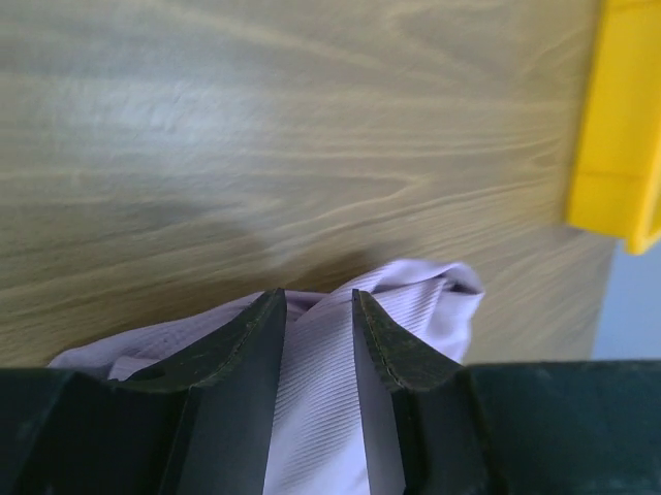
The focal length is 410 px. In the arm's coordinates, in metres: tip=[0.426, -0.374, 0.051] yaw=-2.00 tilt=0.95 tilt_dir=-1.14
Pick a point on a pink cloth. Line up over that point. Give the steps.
Pink cloth: pixel (432, 298)
Where the gripper would land: (279, 283)
Offset right in the picture ≈ 0.068 m
Offset up in the picture ≈ -0.016 m
Picture right, in the arm's axes = (cos(yaw), sin(yaw)) = (cos(-2.00), sin(-2.00)) = (-0.416, -0.909)
Picture up, in the arm's axes = (-sin(yaw), cos(yaw)) = (0.909, -0.416)
Move = offset right × picture right + offset up × picture up = 0.068 × (-0.416, -0.909) + (-0.016) × (0.909, -0.416) = (-0.043, -0.055) m
Target = tip + move = (0.426, -0.374) + (-0.043, -0.055) = (0.383, -0.429) m
Distance to move = √((-0.043)² + (-0.055)²) = 0.070 m
Lined up before the move (within 0.02 m)? 0.070 ≥ 0.02, so no
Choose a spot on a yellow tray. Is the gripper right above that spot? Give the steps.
Yellow tray: pixel (616, 186)
Where the gripper would land: (279, 283)
Offset right in the picture ≈ 0.297 m
Offset up in the picture ≈ 0.027 m
Picture right, in the arm's axes = (cos(yaw), sin(yaw)) = (cos(-2.00), sin(-2.00)) = (-0.416, -0.909)
Picture up, in the arm's axes = (-sin(yaw), cos(yaw)) = (0.909, -0.416)
Move = offset right × picture right + offset up × picture up = 0.297 × (-0.416, -0.909) + 0.027 × (0.909, -0.416) = (-0.099, -0.281) m
Target = tip + move = (0.426, -0.374) + (-0.099, -0.281) = (0.327, -0.655) m
Distance to move = √((-0.099)² + (-0.281)²) = 0.298 m
Lined up (within 0.02 m)? 0.298 ≥ 0.02, so no
